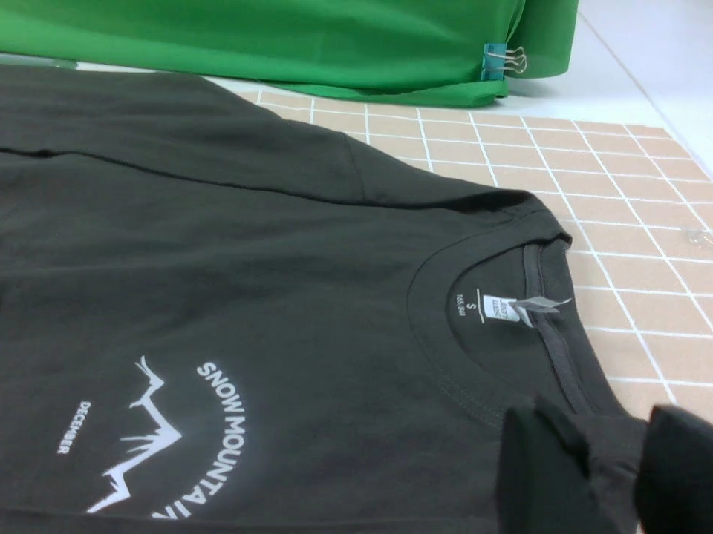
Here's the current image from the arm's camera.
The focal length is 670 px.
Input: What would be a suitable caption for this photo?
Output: A dark printed shirt lies flat in front of a gripper, with green fabric behind it.
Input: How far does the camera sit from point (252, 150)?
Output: 510mm.
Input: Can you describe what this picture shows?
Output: A dark shirt with white lettering and a line drawing is spread over a surface with a tan and white grid, with green fabric held by a binder clip behind it and dark gripper fingers at the bottom edge.
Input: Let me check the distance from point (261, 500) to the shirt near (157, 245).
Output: 190mm.
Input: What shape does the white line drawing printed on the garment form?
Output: It is a jagged zigzag outline like a mountain ridge.
